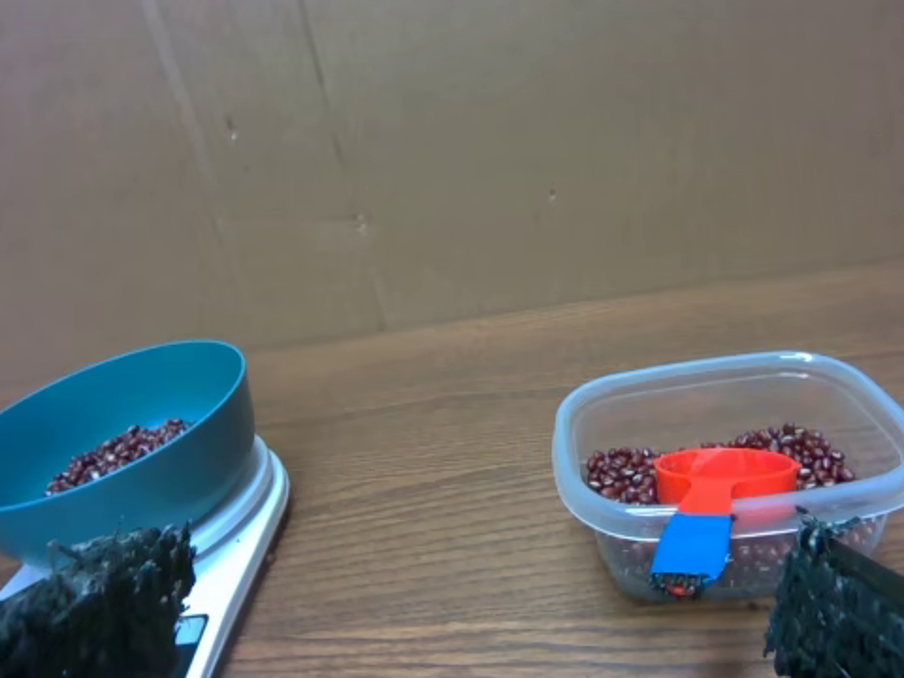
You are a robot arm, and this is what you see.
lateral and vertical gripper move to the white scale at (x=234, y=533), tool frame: Left: 151 millimeters / down: 182 millimeters.
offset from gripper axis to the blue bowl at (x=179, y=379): Left: 221 millimeters / down: 135 millimeters.
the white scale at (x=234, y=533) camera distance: 356 millimeters.
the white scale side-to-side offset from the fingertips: Left: 151 millimeters.
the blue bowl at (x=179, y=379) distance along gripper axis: 304 millimeters.
